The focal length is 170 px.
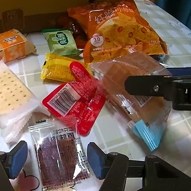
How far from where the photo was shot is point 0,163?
3.10 inches

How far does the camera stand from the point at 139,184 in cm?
15.6

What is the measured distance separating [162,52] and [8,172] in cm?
25.6

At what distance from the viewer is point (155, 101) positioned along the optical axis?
0.165 metres

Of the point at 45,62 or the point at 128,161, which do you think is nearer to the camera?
the point at 128,161

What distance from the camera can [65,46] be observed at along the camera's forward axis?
0.242 meters

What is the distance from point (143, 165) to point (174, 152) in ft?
0.384

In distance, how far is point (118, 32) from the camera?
0.241m

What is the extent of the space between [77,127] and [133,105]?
0.059m

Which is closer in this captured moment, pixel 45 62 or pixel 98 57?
pixel 45 62

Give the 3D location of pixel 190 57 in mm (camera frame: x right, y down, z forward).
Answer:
(216, -83, 343)

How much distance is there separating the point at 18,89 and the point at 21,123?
42mm

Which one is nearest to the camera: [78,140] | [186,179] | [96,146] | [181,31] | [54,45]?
[186,179]

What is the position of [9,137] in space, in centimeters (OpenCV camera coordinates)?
(-8.0, 4.0, 14.8)

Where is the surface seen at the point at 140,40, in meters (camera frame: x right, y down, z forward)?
(0.071, -0.082, 0.249)

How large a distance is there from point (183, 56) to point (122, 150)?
0.265 meters

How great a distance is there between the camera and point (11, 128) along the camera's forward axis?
0.148m

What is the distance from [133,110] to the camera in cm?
17.1

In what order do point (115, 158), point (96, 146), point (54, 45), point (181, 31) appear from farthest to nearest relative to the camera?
1. point (181, 31)
2. point (54, 45)
3. point (96, 146)
4. point (115, 158)

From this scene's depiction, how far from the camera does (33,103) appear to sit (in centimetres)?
16.8

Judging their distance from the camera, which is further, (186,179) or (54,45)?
(54,45)

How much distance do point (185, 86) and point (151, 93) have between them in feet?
0.111

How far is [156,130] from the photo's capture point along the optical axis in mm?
165
